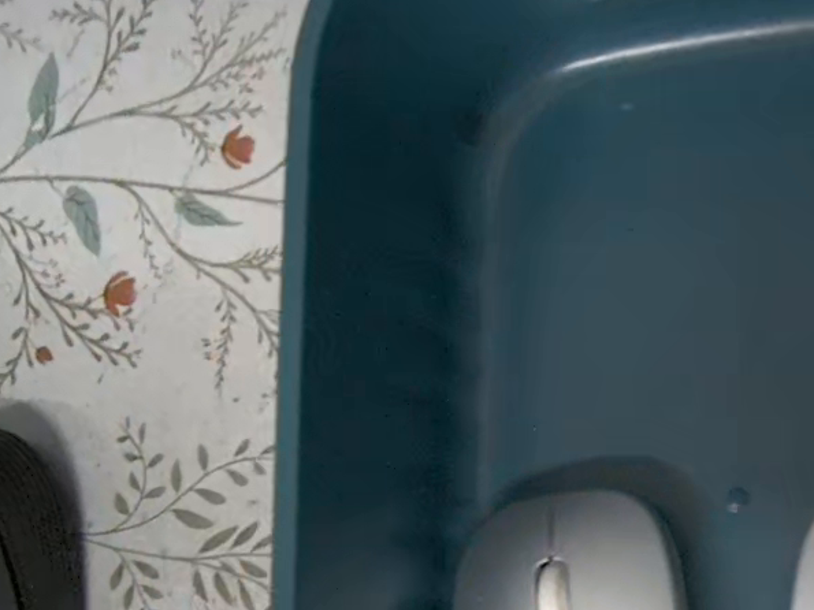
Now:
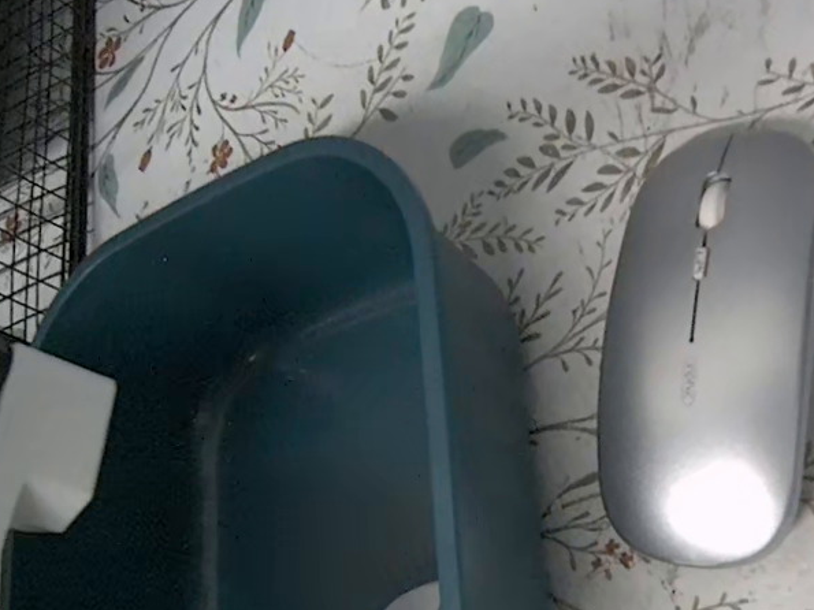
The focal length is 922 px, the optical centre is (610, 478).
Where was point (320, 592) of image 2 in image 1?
[717, 470]
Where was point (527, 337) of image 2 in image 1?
out of view
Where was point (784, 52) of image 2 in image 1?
out of view
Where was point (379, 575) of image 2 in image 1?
out of view
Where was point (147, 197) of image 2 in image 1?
out of view
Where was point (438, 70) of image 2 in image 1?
out of view
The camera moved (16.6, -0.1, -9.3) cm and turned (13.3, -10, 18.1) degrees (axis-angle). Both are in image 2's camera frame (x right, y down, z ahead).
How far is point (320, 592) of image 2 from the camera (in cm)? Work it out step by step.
Same point in image 1: (717, 470)
Lens distortion: small
With the camera's turn undone = (717, 470) rotated by (-13.3, 10, -18.1) degrees = (914, 626)
Parallax in x = 914 − 320 = 594 px
Pixels from centre = 914 − 610 = 304 px
Depth = (focal length × move right − pixels from centre × move ahead) ÷ parallax = (922 × 16.6 − 304 × (-9.3)) ÷ 594 = (15305.2 − (-2827.2)) ÷ 594 = 18132.4 ÷ 594 = 30.5 cm
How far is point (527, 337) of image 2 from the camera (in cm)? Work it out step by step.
Same point in image 1: out of view, so can't triangulate
Depth ≈ 29.1 cm
